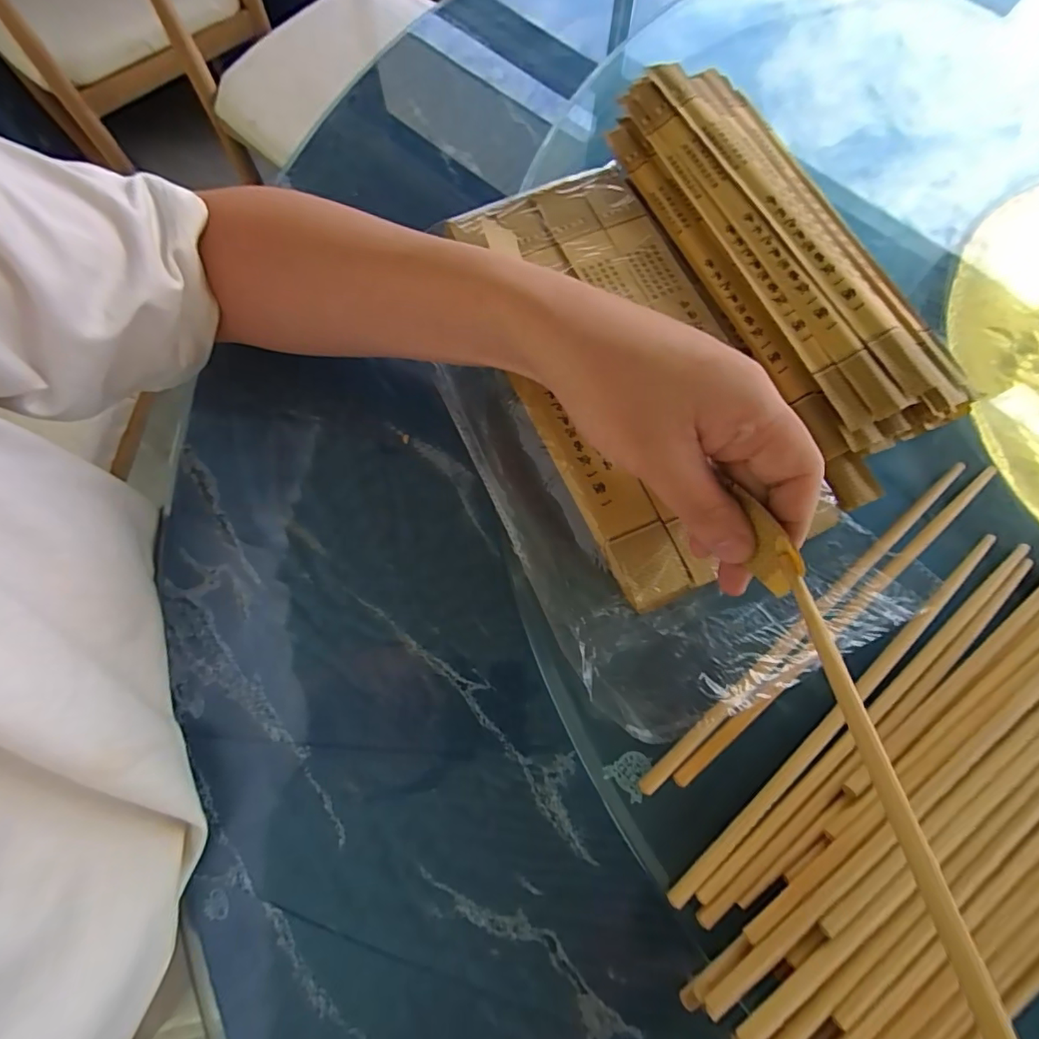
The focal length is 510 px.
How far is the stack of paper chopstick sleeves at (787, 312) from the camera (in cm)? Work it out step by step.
Edges: (658, 64), (904, 439)
Physical size ≈ 27.5 cm
Size in pixels = √((904 - 658)² + (439 - 64)²) = 448 px
Distance = focal length × physical size / size in pixels = 510 × 27.5 / 448 = 31.3 cm
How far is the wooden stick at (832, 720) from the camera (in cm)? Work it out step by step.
Edges: (994, 542), (673, 905)
Physical size ≈ 24.6 cm
Size in pixels = √((994 - 673)² + (905 - 542)²) = 485 px
Distance = focal length × physical size / size in pixels = 510 × 24.6 / 485 = 25.9 cm
